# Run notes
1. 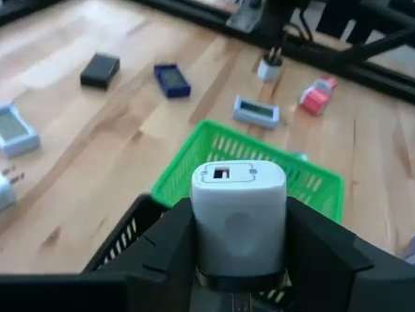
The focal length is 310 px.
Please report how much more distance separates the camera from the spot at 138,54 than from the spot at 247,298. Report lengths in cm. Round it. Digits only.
38

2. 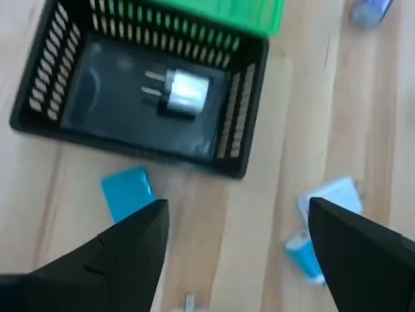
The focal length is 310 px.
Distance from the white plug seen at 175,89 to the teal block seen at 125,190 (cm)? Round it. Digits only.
9

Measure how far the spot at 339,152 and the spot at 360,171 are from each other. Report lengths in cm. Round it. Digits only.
3

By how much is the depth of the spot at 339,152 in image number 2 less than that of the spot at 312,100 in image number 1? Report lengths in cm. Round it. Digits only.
16

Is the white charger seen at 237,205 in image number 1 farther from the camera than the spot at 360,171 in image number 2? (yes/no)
no

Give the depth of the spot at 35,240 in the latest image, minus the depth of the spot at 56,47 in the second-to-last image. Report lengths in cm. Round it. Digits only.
-21

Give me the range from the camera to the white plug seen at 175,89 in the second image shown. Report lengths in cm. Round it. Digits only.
23

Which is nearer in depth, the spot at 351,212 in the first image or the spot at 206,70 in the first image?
spot at 351,212 in the first image

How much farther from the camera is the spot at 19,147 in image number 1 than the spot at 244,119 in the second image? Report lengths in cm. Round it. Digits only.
7

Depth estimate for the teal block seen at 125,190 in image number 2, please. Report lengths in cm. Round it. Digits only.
23

